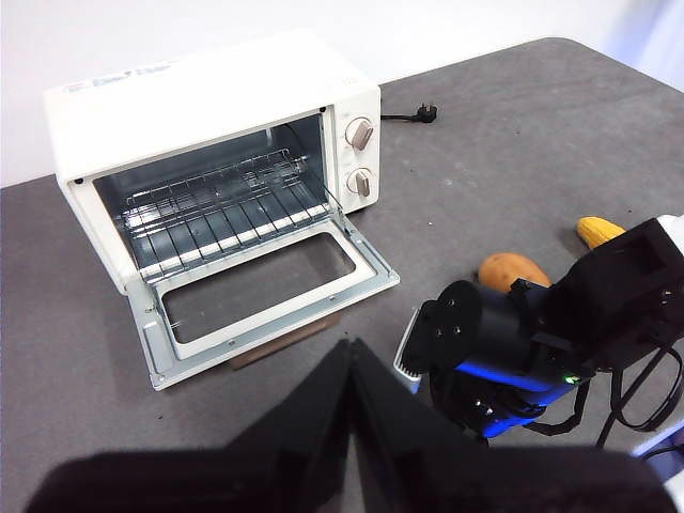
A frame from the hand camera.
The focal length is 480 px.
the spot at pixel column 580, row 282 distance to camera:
31.4 cm
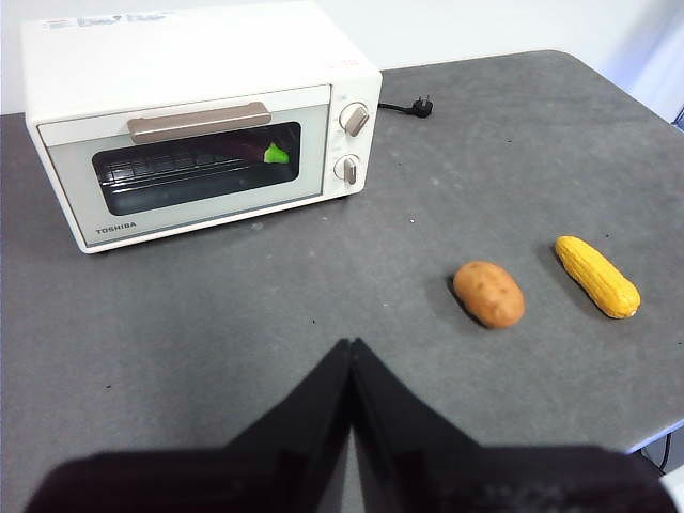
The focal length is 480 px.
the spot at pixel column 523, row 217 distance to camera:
72.6 cm
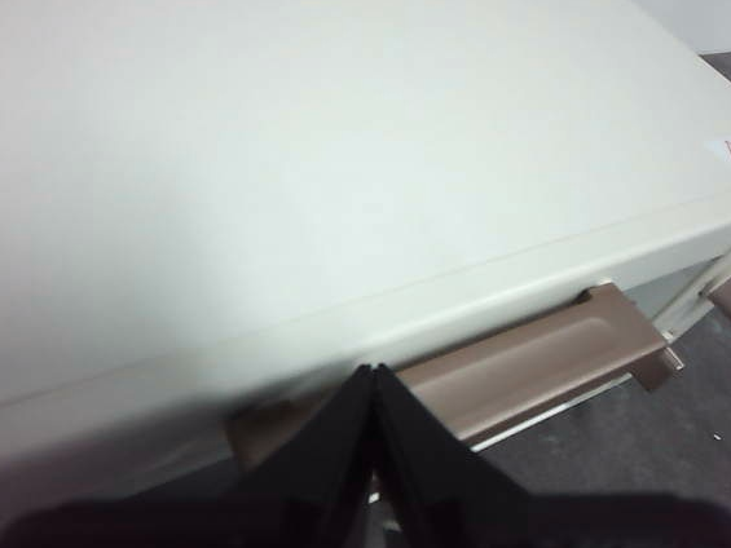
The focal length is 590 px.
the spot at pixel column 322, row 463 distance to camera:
8.8 cm
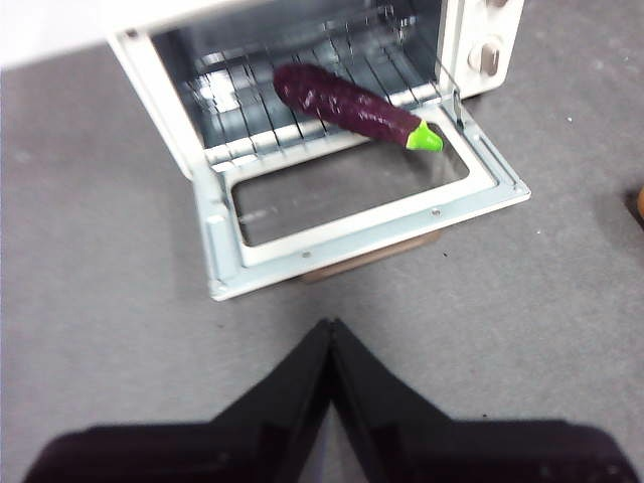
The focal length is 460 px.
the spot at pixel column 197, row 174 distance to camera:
47.6 cm
